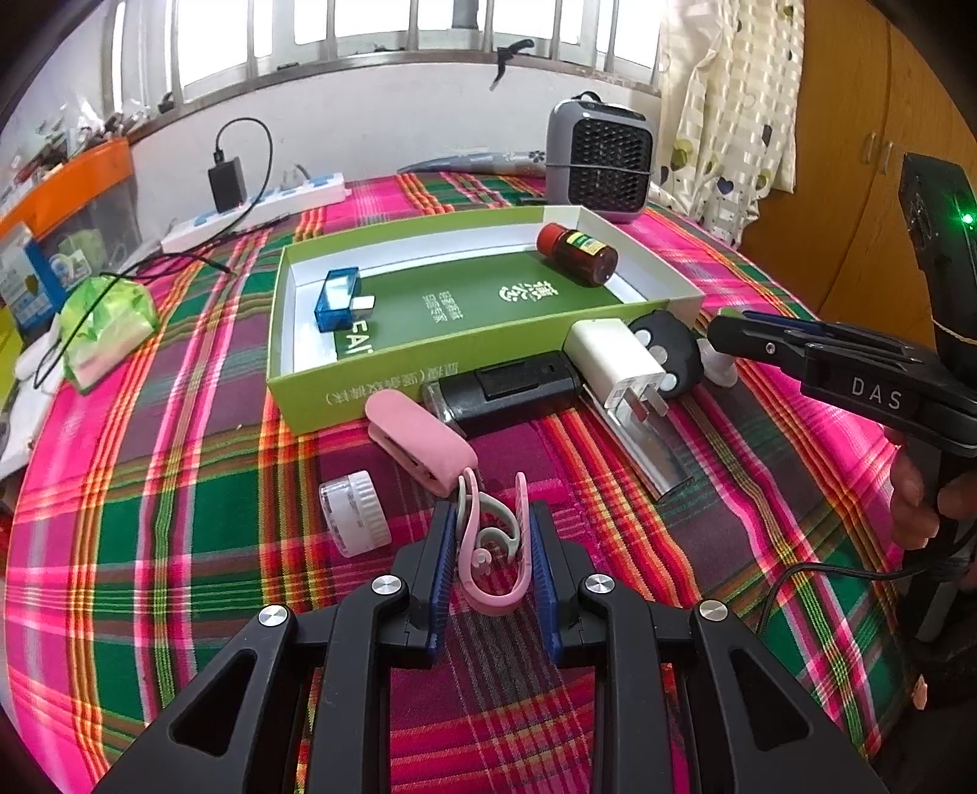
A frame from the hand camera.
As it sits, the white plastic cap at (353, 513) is 2.6 centimetres tall.
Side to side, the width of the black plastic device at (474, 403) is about 2.7 centimetres.
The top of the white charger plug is 3.1 centimetres above the table.
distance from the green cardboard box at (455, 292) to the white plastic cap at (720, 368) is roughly 16.5 centimetres
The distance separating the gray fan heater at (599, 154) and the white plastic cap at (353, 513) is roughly 36.4 centimetres.
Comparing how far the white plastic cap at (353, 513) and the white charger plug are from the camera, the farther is the white charger plug.
